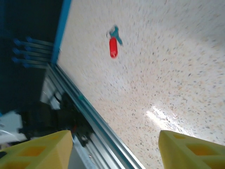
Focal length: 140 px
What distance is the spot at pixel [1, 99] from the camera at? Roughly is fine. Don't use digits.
Fifty-nine centimetres
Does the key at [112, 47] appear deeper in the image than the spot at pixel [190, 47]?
Yep
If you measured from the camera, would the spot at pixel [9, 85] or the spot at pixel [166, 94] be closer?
The spot at pixel [166, 94]
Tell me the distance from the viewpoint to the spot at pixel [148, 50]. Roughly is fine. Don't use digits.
Twenty-five centimetres
